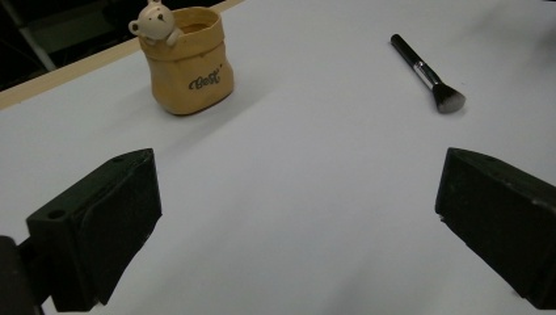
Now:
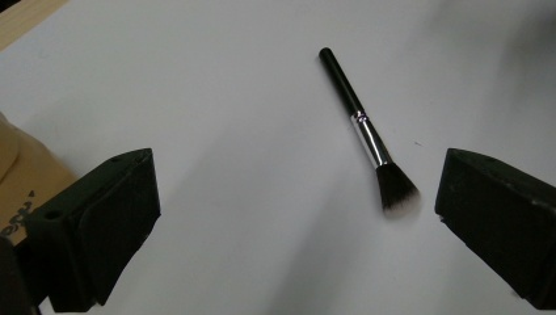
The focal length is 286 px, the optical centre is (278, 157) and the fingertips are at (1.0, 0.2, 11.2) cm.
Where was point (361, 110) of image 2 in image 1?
[421, 61]
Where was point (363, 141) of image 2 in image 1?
[422, 77]
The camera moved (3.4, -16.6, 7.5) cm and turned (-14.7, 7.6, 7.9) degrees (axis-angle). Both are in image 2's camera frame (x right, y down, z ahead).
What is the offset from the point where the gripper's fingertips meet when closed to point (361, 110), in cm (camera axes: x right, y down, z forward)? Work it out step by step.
In image 1: (421, 61)
Lens distortion: small
Corrected for the turn = (421, 61) rotated by (14.7, -7.6, -7.9) degrees = (371, -41)
Shift in y = -41 − 110 = -151 px
Pixels from centre = -41 − 157 = -198 px
Depth = (focal length × move down − pixels from centre × move ahead) / shift = (286 × (-16.6) − (-198) × 7.5) / (-151) = (-4747.6 − (-1485)) / (-151) = -3262.6 / (-151) = 21.6 cm
Right of the camera = (x − centre x) × depth / focal length = (361 − 278) × 21.6 / 286 = 6.3 cm
Down from the camera = (y − centre y) × depth / focal length = (110 − 157) × 21.6 / 286 = -3.5 cm
From the fingertips = (right, down, depth) − fingertips = (6.3, -3.5, 21.6) − (1.0, 0.2, 11.2) = (5.3, -3.7, 10.4) cm
Between the fingers? no
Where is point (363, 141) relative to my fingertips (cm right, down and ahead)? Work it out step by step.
In image 1: (422, 77)
Lens distortion: small
Corrected for the turn = (422, 77) rotated by (14.7, -7.6, -7.9) degrees = (373, -21)
Shift in y = -21 − 141 = -162 px
Pixels from centre = -21 − 157 = -178 px
Depth = (focal length × move down − pixels from centre × move ahead) / shift = (286 × (-16.6) − (-178) × 7.5) / (-162) = (-4747.6 − (-1335)) / (-162) = -3412.6 / (-162) = 21.1 cm
Right of the camera = (x − centre x) × depth / focal length = (363 − 278) × 21.1 / 286 = 6.3 cm
Down from the camera = (y − centre y) × depth / focal length = (141 − 157) × 21.1 / 286 = -1.2 cm
From the fingertips = (right, down, depth) − fingertips = (6.3, -1.2, 21.1) − (1.0, 0.2, 11.2) = (5.3, -1.4, 9.9) cm
Between the fingers? no
